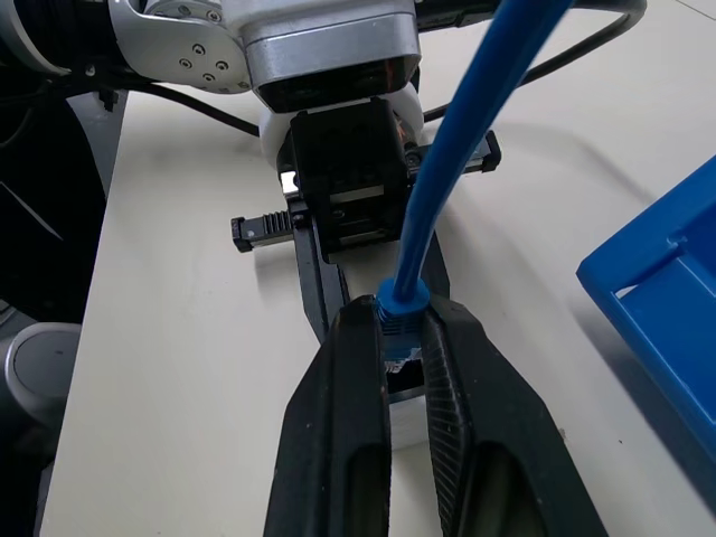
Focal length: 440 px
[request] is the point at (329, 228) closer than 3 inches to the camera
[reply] No.
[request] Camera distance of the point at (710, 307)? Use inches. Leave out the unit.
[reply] 4.5
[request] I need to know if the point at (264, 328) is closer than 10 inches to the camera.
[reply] Yes.
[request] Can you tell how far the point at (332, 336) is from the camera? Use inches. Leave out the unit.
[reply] 3.0
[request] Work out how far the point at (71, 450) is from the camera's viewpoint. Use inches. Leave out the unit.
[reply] 6.1
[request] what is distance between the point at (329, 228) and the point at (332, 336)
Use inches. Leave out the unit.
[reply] 3.2
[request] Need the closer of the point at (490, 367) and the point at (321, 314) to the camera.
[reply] point at (490, 367)
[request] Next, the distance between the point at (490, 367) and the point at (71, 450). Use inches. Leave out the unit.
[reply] 6.2
